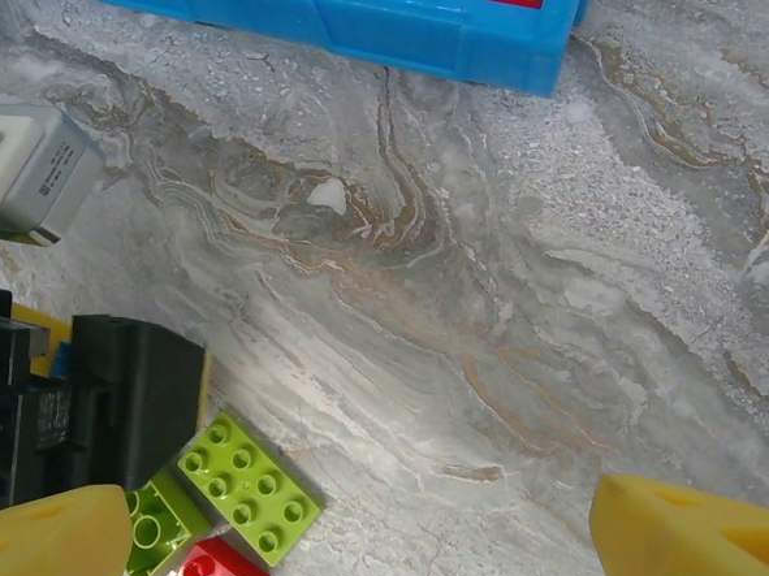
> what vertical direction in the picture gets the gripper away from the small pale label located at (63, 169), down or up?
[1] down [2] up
1
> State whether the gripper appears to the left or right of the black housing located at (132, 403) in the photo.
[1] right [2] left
1
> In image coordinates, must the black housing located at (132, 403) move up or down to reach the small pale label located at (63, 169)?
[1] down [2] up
2
